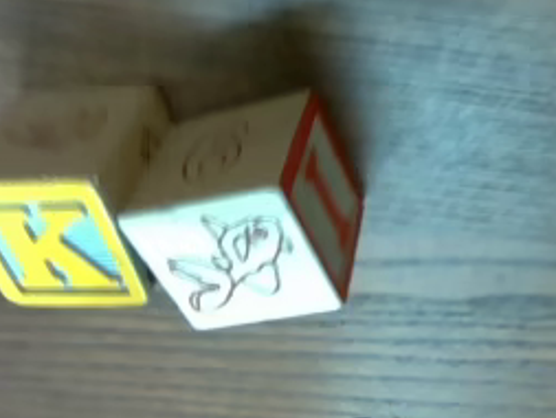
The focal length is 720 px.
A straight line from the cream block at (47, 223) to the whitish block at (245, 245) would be 1.3 inches long.
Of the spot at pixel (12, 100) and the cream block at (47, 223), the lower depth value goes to the cream block at (47, 223).
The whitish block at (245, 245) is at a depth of 4.8 inches.
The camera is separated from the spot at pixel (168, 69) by 5.4 inches.
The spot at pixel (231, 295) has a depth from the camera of 5.1 inches.
